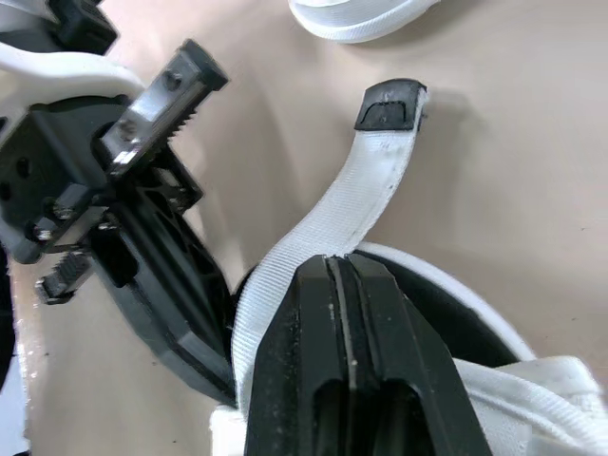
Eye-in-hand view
Now determine: the sandal at (474, 328) or the white strap at (365, 194), which is farther from the camera?

The white strap.

If you measured straight from the sandal at (474, 328) to the point at (489, 268) with a ruler, what would you get? Round it. Say it as you would aloud.

Three centimetres.

Along the viewing direction, how far away is the point at (6, 134)? Round it. Say it as you would aloud.

Ten centimetres.

The point at (489, 268) vs the point at (483, 353), which is nearer the lens?

The point at (483, 353).

distance the point at (348, 179) and the tan table at (503, 161)
Round it. Say it as you would aloud.

Five centimetres.

Taking depth into account, what's the distance between the point at (479, 106) and the white strap at (365, 194)? Round it. Say it as you would aloud.

Five centimetres.

Find the depth of the tan table at (503, 161). Round it. Say it as you would aloud.

Twelve centimetres.

How far off is the point at (348, 179) from whoever took this picture? Round it. Say it as you would aloud.

Twelve centimetres.

